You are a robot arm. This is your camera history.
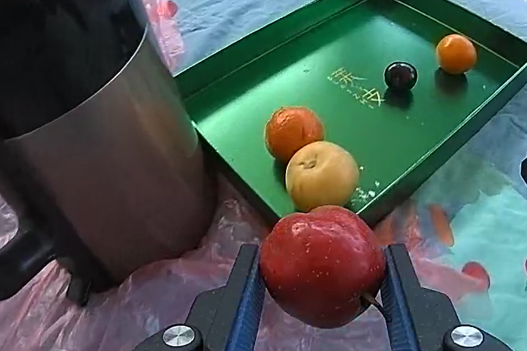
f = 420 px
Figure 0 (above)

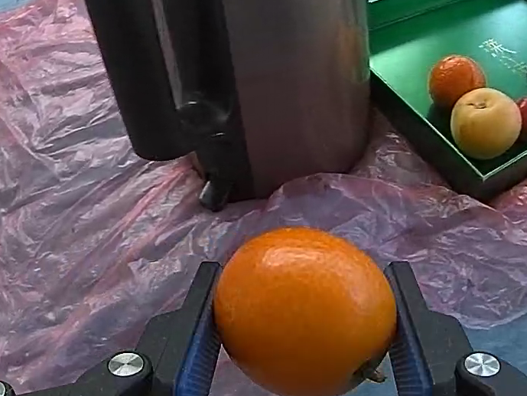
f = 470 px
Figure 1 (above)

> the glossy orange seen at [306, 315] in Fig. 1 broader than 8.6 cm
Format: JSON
{"value": false}
